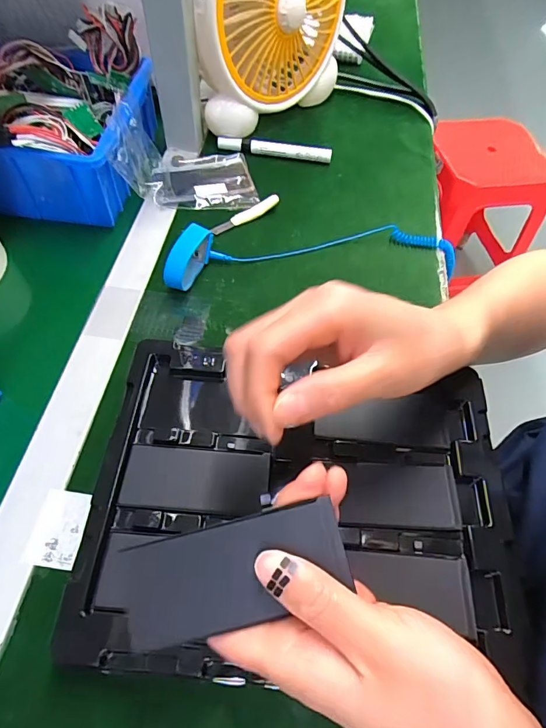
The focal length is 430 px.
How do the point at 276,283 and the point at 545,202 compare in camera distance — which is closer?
the point at 276,283

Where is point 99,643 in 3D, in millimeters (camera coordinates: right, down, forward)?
(-99, 159, 244)

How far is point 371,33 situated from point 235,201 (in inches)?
21.04

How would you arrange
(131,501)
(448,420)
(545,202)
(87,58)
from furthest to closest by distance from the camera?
(545,202), (87,58), (448,420), (131,501)

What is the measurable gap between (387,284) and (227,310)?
0.546 ft

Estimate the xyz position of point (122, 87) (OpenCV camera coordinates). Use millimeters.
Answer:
(-151, -278, 430)

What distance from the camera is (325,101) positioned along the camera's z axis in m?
0.605

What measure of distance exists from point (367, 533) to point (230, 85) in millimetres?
496

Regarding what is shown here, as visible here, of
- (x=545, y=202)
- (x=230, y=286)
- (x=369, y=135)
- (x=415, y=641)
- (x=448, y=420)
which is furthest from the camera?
(x=545, y=202)

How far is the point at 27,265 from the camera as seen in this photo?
17.97 inches

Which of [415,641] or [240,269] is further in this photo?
[240,269]

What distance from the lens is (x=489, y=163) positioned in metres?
1.060

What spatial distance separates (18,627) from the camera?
0.888 ft

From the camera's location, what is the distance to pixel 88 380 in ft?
1.191

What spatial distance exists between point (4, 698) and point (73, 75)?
1.786 ft

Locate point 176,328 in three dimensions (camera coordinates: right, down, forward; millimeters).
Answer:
(-89, -33, 393)

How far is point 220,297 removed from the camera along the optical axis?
0.419 meters

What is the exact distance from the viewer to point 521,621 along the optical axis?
0.823 feet

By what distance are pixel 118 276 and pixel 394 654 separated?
0.384m

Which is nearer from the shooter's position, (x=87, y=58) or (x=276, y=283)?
(x=276, y=283)

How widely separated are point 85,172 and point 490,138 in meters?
1.045

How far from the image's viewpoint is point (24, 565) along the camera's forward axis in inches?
11.35

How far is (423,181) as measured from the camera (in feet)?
1.726
